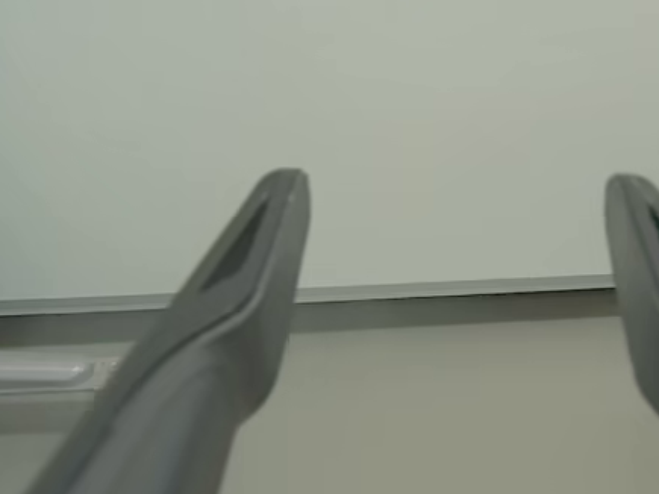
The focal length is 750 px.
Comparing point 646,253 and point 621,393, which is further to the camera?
point 621,393

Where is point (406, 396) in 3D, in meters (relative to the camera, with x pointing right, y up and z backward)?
(0.089, -0.166, -0.851)

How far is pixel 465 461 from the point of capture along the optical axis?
0.77 m

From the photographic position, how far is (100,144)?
79.8 cm

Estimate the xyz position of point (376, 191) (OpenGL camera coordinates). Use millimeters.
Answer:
(54, 62, -831)

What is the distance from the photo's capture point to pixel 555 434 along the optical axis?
0.79 meters

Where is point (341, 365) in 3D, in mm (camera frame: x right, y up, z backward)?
(18, -138, -901)

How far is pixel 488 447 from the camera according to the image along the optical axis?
0.78 metres

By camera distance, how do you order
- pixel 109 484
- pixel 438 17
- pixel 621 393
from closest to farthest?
pixel 109 484 → pixel 438 17 → pixel 621 393

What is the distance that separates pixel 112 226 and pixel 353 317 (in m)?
0.32

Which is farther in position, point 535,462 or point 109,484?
point 535,462

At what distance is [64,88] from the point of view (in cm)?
76.7

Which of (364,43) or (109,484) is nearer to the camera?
(109,484)

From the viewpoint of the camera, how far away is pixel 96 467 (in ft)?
0.23

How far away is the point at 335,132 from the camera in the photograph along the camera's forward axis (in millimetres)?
795

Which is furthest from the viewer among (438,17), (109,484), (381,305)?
(381,305)

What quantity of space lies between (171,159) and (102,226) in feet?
0.37

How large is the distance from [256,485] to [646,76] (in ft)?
1.92

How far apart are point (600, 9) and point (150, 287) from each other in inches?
23.04

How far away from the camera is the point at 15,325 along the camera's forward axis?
3.082 ft

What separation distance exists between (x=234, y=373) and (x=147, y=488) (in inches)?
0.65

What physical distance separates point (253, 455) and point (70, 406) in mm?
188

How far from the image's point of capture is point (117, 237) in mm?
857
